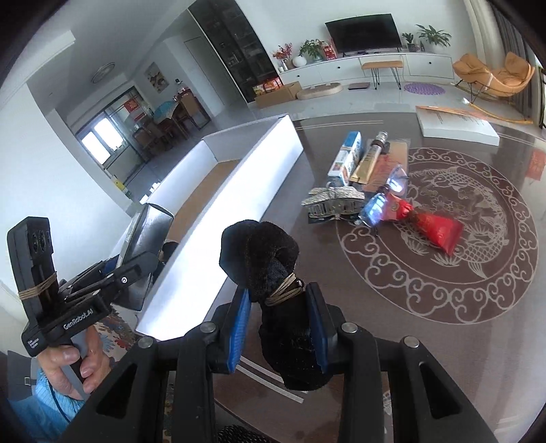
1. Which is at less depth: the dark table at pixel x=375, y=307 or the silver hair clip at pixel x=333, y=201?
The dark table
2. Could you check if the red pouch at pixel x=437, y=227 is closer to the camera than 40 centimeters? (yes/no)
Yes
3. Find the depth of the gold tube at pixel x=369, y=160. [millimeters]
Approx. 325 millimeters
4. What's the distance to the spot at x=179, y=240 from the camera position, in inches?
Approx. 18.1 inches
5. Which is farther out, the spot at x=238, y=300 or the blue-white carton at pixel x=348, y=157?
The blue-white carton at pixel x=348, y=157
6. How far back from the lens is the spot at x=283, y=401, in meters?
Approx. 0.182 meters
